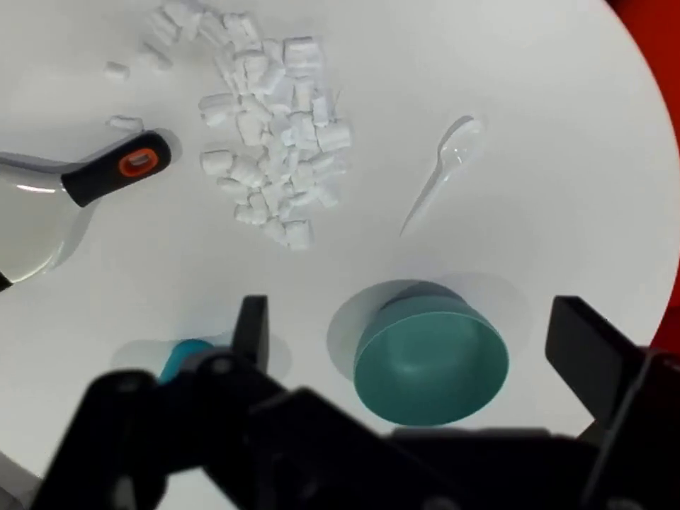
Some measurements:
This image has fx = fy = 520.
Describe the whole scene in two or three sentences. A white, rounded table is seen from above, with a pile of small white pieces, a plastic spoon, a teal bowl and an object with a black and orange handle on it. Black gripper parts reach in from the bottom, partly covering a small blue object. Something red is visible beyond the table at the right.
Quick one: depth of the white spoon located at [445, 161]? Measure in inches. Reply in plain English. I'd estimate 20.3in.
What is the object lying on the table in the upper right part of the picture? A plastic spoon
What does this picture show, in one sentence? A robot gripper is held over a white table with a teal bowl, a spoon and a heap of small white pieces on it.
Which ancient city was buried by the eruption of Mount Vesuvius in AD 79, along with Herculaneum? Pompeii
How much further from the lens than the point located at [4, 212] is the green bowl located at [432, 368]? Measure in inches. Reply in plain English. About 6.8in.
